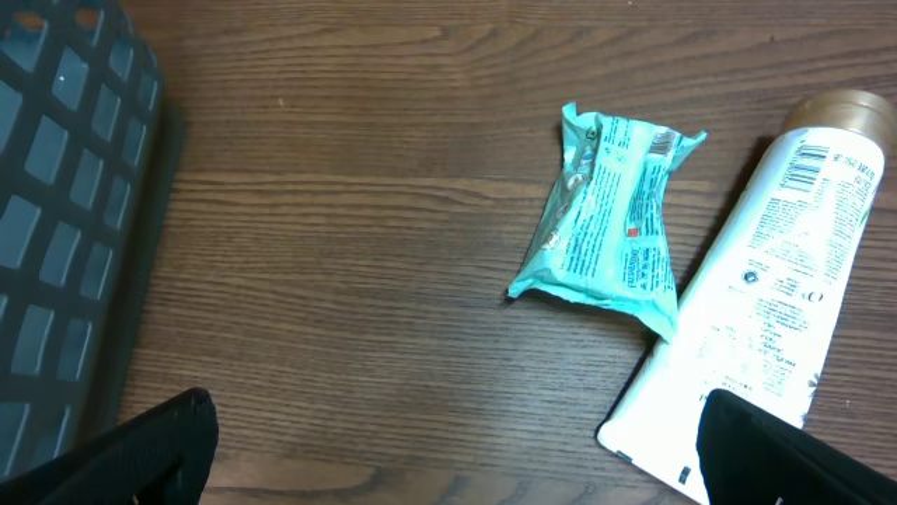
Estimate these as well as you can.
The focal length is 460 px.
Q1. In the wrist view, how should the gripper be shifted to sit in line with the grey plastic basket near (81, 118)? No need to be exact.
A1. The offset is 162 millimeters left and 39 millimeters up.

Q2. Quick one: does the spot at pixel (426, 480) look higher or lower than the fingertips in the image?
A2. The spot at pixel (426, 480) is lower in the image.

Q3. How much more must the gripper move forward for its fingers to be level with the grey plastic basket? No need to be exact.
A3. That'd be 133 millimeters.

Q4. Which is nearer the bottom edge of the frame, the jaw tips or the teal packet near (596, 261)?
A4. The jaw tips are nearer the bottom of the frame than the teal packet near (596, 261).

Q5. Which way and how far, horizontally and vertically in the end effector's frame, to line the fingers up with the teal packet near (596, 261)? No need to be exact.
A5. The in-plane displacement from the gripper axis to the teal packet near (596, 261) amounts to 70 millimeters right and 27 millimeters down.

